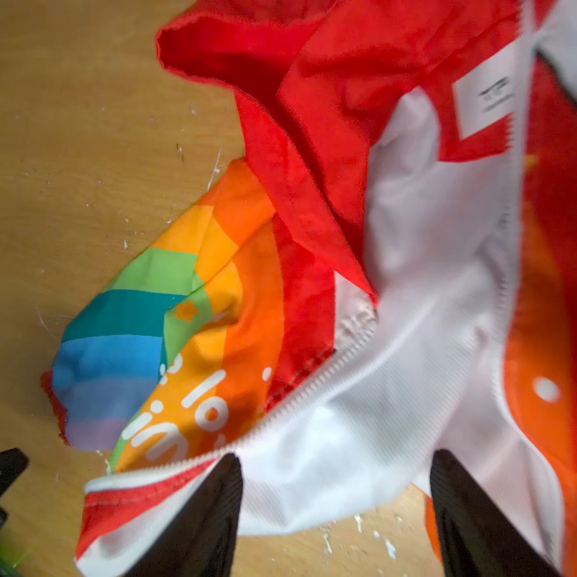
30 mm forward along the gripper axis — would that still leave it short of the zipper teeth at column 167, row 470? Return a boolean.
true
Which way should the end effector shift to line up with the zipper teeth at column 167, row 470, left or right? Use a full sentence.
To reach the zipper teeth at column 167, row 470, the hand has to go left.
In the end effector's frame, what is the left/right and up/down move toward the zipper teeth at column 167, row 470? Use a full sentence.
Aligning the claw with the zipper teeth at column 167, row 470 in the gripper's own frame takes 90 mm to the left and 78 mm down.
